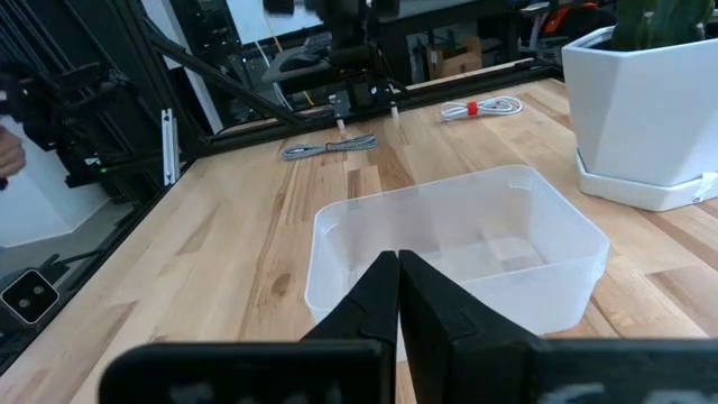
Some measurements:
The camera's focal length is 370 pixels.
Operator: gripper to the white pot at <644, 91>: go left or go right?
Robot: right
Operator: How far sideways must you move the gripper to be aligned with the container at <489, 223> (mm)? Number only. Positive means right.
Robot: +107
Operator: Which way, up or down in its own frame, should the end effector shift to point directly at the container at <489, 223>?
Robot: down
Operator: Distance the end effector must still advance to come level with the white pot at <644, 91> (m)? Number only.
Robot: 0.199
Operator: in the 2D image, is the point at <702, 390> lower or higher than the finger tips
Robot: lower
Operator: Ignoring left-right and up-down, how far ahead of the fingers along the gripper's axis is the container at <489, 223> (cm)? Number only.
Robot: 22.2
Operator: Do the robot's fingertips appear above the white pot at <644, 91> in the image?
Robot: no
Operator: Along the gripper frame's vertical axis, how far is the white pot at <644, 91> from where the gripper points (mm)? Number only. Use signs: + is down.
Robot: -38
